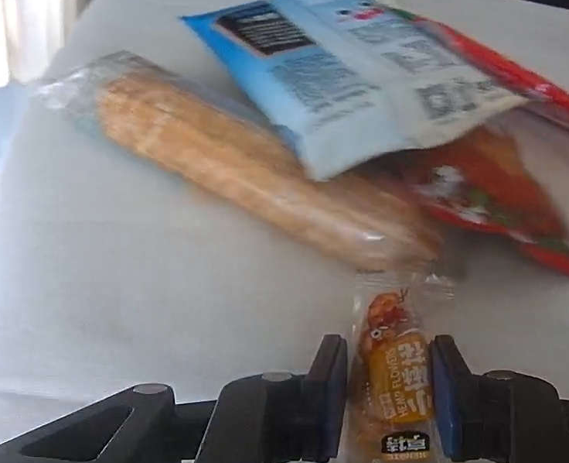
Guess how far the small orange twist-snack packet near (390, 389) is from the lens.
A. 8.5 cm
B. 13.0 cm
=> B
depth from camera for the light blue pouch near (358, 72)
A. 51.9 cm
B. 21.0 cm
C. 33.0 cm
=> B
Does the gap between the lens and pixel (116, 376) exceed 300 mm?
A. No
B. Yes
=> A
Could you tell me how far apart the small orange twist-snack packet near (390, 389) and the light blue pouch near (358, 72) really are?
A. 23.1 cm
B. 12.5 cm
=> B
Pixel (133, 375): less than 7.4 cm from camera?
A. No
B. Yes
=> A
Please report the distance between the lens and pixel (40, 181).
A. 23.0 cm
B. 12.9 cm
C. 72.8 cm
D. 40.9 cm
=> A
